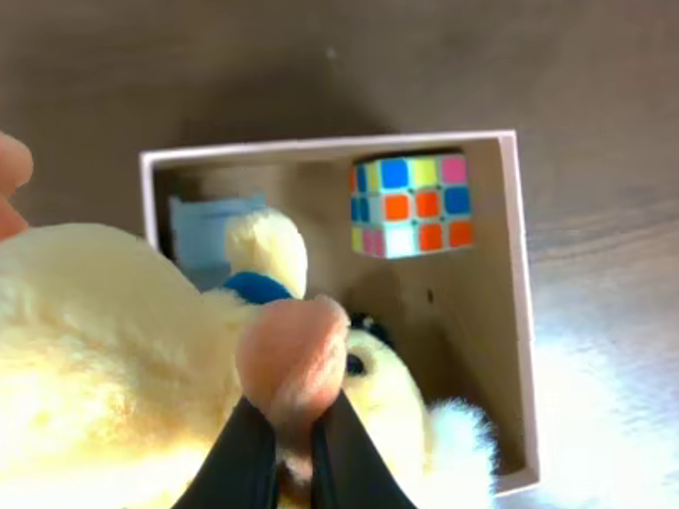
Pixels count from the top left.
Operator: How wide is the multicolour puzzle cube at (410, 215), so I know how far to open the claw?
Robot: 71 mm wide.
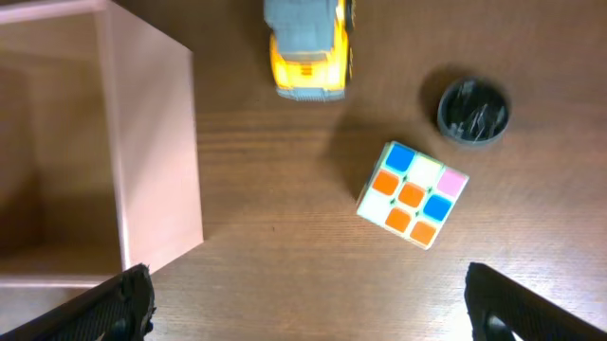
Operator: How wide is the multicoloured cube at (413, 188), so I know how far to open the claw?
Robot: 57 mm wide.
